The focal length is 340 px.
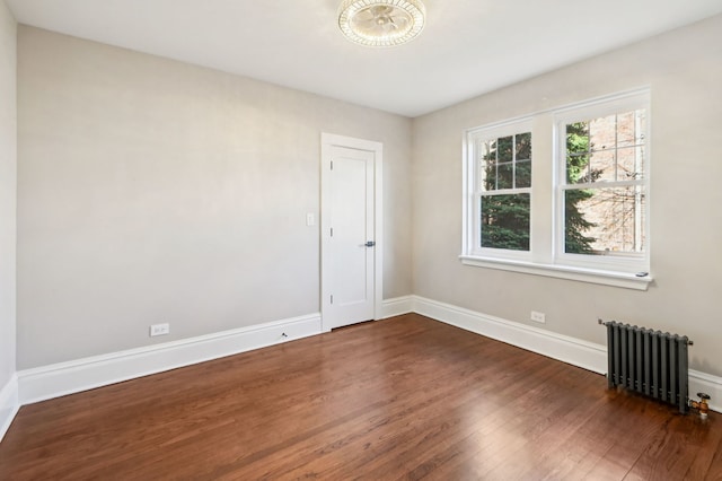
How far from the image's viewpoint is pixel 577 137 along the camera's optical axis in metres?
3.10

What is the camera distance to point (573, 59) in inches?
113

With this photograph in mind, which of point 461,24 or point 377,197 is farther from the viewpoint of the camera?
point 377,197

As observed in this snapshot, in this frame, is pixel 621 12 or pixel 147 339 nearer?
pixel 621 12

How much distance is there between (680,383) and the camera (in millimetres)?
2225

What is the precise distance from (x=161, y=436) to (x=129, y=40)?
279 cm

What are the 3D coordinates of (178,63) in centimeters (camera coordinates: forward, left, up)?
(293, 156, 151)

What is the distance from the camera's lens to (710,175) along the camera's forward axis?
90.3 inches

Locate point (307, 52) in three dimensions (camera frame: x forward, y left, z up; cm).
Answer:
(276, 43, 152)

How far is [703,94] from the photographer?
7.60 feet

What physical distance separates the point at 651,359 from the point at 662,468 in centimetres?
87

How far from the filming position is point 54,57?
246 centimetres

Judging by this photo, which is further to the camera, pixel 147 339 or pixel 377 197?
pixel 377 197

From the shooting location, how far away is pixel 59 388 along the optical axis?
2479 mm

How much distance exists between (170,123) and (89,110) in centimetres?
54

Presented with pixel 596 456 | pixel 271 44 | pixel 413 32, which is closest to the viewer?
pixel 596 456

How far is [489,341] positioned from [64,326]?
370cm

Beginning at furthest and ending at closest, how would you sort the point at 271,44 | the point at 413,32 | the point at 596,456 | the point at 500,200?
the point at 500,200 → the point at 271,44 → the point at 413,32 → the point at 596,456

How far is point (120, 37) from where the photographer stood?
254 cm

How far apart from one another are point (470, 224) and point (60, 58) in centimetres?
398

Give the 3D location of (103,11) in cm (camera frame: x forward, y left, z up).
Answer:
(223, 169, 149)

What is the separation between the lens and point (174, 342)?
9.66 ft

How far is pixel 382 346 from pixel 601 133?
2.77 meters
